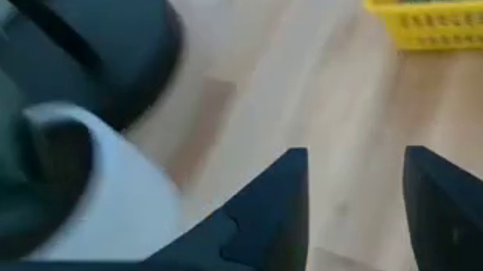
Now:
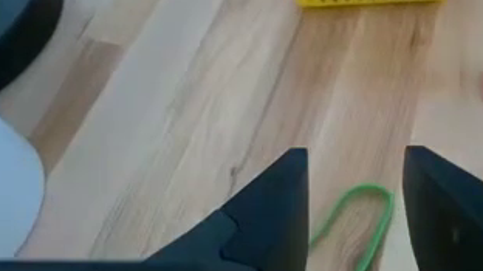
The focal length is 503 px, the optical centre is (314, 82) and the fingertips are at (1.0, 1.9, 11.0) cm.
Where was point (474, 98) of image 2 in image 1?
out of view
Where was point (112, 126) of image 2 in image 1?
[232, 162]
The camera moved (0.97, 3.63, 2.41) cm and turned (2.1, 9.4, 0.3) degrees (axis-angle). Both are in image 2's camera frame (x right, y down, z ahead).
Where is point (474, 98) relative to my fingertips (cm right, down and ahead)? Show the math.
Same point in image 1: out of view, so can't triangulate
Depth by eye ~ 25.4 cm
Right of the camera = (x - centre x) * depth / focal length = (474 - 314) * 25.4 / 503 = 8.1 cm
Down from the camera = (y - centre y) * depth / focal length = (98 - 82) * 25.4 / 503 = 0.8 cm
From the fingertips = (right, down, depth) - fingertips = (8.1, 0.8, 25.4) - (1.0, 1.9, 11.0) = (7.1, -1.1, 14.4) cm
Between the fingers? no
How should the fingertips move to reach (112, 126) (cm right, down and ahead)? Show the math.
Same point in image 1: (232, 162)
Lens distortion: small
Without the rotation = (232, 162) rotated by (-2.1, -9.4, -0.3) degrees = (144, 186)
Disparity in y = 186 - 126 = 60 px
Pixels from centre = 186 - 82 = 104 px
Depth = (focal length * move down - pixels from centre * move ahead) / disparity = (503 * 3.63 - 104 * 2.41) / 60 = (1825.89 - 250.64) / 60 = 1575.25 / 60 = 26.3 cm
Right of the camera = (x - centre x) * depth / focal length = (112 - 314) * 26.3 / 503 = -10.6 cm
Down from the camera = (y - centre y) * depth / focal length = (126 - 82) * 26.3 / 503 = 2.3 cm
From the fingertips = (right, down, depth) - fingertips = (-10.6, 2.3, 26.3) - (1.0, 1.9, 11.0) = (-11.6, 0.4, 15.3) cm
Between the fingers? no
